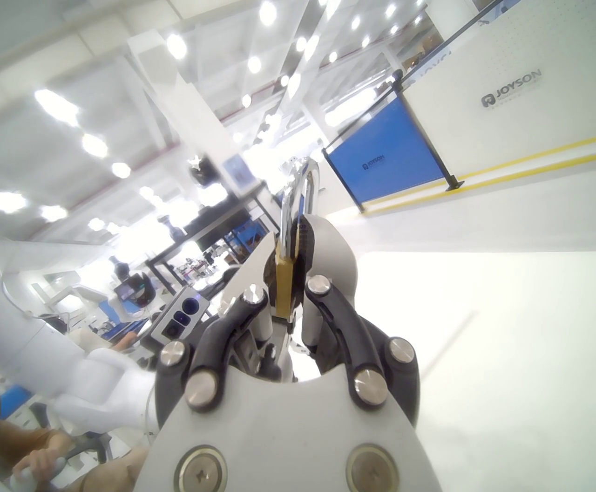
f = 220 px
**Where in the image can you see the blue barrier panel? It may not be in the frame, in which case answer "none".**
x=386, y=159

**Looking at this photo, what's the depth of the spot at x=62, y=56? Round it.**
2.0m.

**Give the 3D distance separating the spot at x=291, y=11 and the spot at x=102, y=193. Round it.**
5.0m.

